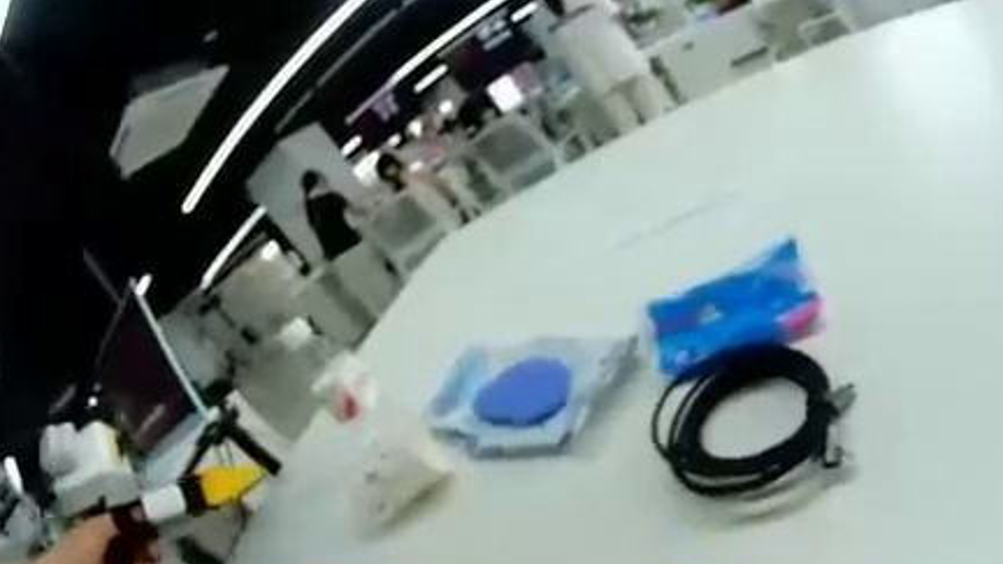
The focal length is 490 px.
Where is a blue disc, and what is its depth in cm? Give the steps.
Pixel: (525, 395)
Edge pixels: (484, 419), (568, 368)
Size in the image = √((568 - 484)² + (419 - 368)²) = 98 px
True size ≈ 8.7 cm
Distance = focal length × true size / size in the image = 490 × 8.7 / 98 = 43.5 cm
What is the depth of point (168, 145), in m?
2.686
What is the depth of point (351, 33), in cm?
427.6
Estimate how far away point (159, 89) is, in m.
2.039
